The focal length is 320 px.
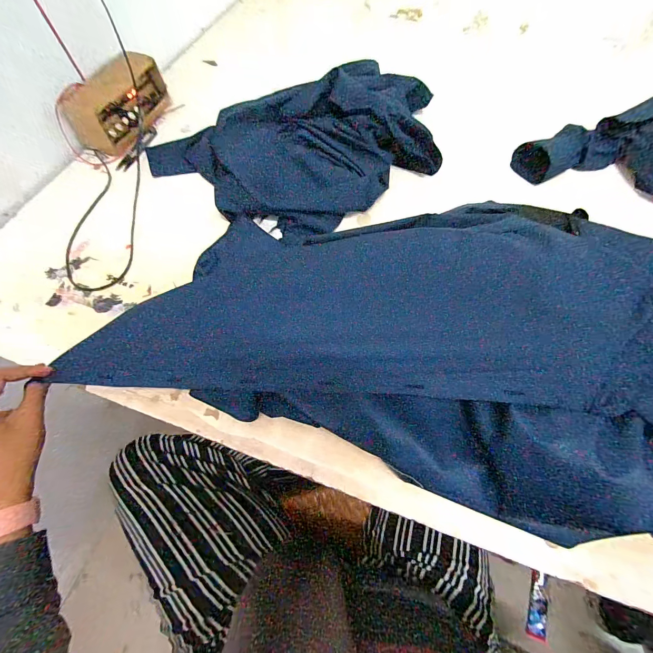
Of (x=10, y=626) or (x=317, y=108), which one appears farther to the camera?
(x=317, y=108)

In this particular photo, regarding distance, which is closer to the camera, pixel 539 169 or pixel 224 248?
pixel 224 248

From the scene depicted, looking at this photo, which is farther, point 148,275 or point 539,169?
point 539,169

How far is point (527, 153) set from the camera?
0.53m

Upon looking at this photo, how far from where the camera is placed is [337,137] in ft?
1.67

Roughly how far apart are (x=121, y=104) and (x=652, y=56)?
1088 millimetres

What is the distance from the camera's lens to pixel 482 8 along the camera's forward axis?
28.78 inches

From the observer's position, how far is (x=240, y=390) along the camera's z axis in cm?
35.7

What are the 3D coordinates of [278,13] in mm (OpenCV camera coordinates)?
(-122, -798, 810)

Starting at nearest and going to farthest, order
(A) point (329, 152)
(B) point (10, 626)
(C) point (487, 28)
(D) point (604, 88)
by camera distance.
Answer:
(B) point (10, 626)
(A) point (329, 152)
(D) point (604, 88)
(C) point (487, 28)

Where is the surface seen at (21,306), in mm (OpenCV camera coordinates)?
(-418, -28, 435)

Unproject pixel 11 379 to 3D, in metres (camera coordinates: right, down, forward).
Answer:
(-0.320, 0.054, 0.323)

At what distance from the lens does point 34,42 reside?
470 millimetres

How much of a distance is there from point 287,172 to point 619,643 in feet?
4.43

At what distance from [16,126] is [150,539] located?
64.8cm

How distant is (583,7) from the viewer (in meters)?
0.72

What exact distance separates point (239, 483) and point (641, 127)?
89.3 centimetres

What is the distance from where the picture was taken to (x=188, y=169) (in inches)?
21.42

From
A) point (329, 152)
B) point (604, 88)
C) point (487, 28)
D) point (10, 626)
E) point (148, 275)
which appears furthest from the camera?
point (487, 28)

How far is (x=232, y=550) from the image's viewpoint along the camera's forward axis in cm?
45.3

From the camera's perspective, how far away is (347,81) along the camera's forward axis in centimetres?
52.4

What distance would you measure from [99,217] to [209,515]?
497mm

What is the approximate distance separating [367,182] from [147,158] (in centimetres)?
38.8
